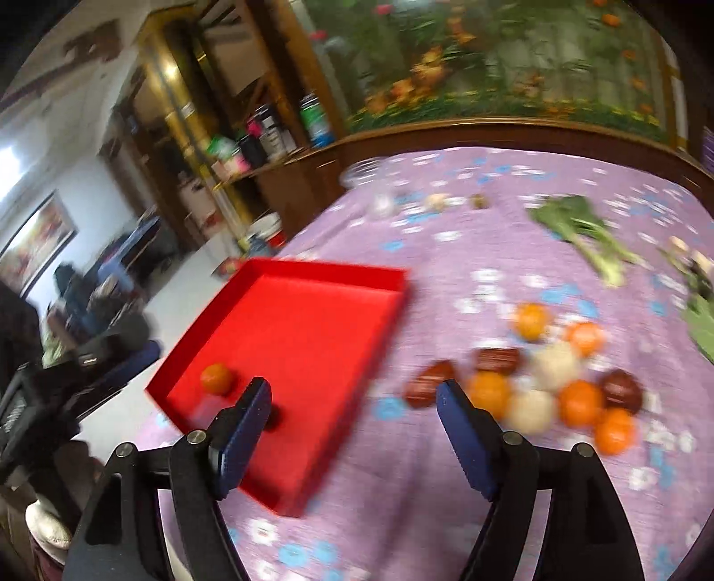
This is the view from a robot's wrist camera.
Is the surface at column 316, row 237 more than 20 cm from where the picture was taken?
yes
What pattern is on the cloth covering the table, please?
White and blue flowers
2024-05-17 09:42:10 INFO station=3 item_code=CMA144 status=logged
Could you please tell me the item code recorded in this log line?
CMA144
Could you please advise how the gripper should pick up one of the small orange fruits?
Gently, without squeezing too hard
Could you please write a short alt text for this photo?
A gripper reaches over a table with a red tray, a cluster of round produce and some leafy greens.
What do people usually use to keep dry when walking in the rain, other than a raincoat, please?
An umbrella
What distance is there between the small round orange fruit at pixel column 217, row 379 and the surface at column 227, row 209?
~207.0 cm
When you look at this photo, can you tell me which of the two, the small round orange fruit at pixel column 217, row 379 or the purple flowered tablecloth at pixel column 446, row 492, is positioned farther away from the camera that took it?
the small round orange fruit
